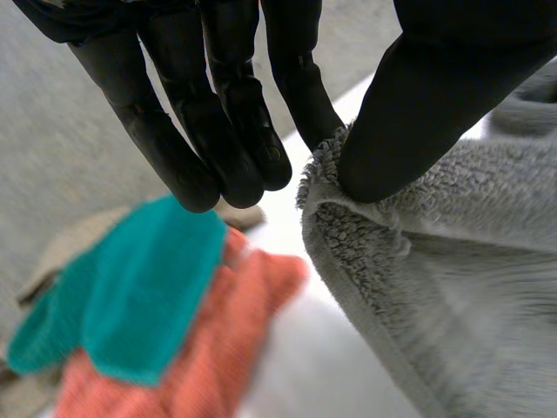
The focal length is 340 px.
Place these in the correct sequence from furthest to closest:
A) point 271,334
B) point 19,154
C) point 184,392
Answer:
1. point 19,154
2. point 271,334
3. point 184,392

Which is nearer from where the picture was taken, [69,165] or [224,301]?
[224,301]

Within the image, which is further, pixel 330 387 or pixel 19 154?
pixel 19 154

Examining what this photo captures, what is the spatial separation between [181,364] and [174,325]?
0.110 feet

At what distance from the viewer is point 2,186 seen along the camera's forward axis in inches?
20.88

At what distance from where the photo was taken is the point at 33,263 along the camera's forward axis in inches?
22.67

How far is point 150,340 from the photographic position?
10.23 inches

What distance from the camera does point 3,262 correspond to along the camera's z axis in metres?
0.556

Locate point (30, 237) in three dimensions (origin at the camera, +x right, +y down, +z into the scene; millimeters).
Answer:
(-415, 42, 565)

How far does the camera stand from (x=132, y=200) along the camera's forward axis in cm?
62.5

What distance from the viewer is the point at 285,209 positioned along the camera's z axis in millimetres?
461

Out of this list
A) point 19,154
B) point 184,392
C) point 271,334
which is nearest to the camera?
point 184,392

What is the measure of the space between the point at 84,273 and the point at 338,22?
2.255 ft

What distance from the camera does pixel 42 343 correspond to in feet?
0.996

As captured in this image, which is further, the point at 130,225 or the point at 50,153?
the point at 50,153

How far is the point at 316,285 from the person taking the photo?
0.320 meters

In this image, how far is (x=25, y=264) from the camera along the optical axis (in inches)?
22.50

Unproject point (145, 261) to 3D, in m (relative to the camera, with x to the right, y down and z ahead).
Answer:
(-0.119, 0.044, 0.304)

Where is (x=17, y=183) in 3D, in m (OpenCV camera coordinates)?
(-0.416, -0.046, 0.539)

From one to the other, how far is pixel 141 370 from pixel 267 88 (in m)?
0.582

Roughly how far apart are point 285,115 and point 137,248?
49.4 centimetres

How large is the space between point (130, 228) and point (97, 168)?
0.327 m

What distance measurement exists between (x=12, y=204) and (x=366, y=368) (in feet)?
1.927
